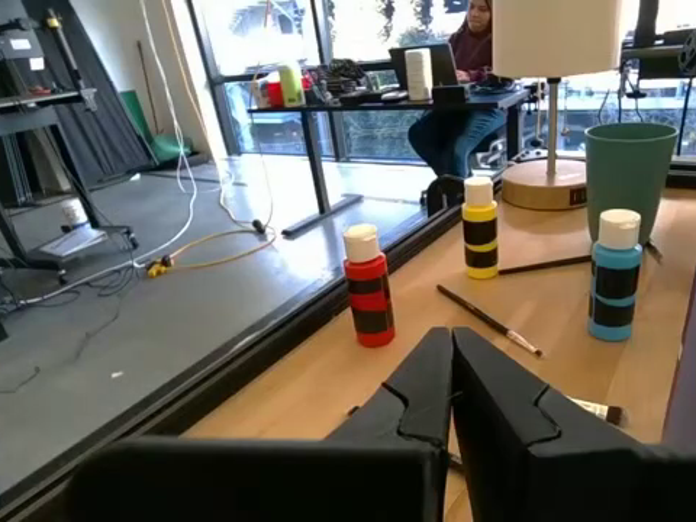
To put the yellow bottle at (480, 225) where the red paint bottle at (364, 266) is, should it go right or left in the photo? left
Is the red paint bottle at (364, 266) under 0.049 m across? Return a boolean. true
